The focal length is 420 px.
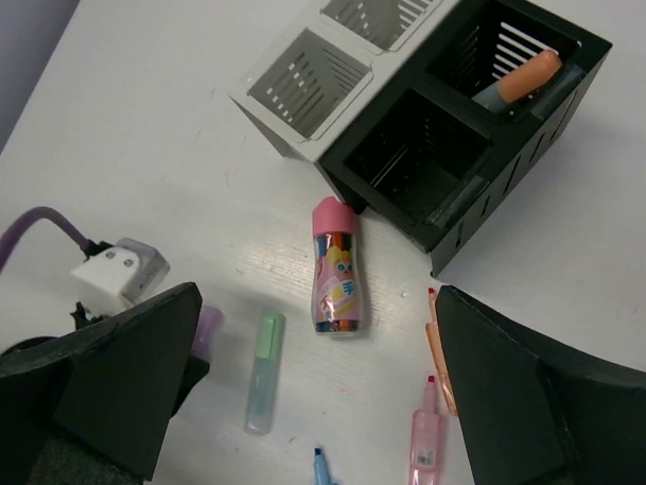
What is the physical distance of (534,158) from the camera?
35.6 centimetres

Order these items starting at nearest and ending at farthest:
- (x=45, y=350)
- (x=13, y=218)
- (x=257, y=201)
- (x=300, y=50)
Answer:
(x=45, y=350) → (x=300, y=50) → (x=257, y=201) → (x=13, y=218)

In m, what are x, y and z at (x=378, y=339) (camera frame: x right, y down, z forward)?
(0.053, 0.092, 0.397)

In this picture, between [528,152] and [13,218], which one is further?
[13,218]

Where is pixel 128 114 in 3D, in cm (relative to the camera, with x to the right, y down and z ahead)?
(-25.7, -17.0, 55.3)

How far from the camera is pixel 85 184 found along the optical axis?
0.544 meters

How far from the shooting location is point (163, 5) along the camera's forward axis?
0.584 metres

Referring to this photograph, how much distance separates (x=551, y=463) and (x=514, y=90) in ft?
1.034

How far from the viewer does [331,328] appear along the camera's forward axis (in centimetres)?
37.0

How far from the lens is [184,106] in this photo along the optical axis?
0.530 meters

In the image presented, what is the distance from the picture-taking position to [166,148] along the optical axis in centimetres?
52.2

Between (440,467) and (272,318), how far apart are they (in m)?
0.203

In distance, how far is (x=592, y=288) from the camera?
35.6 cm

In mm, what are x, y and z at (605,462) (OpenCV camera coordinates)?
(41, 32, 59)

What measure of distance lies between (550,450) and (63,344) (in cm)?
10.0

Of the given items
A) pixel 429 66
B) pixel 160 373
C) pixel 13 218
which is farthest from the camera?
pixel 13 218

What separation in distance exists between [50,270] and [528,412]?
1.933ft

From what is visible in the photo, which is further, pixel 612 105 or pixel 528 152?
pixel 612 105

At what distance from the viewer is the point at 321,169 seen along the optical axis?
325mm

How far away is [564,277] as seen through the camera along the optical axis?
0.364 metres

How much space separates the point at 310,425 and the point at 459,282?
0.196 meters

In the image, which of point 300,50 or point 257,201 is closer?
point 300,50

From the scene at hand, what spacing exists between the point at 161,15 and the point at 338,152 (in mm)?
439
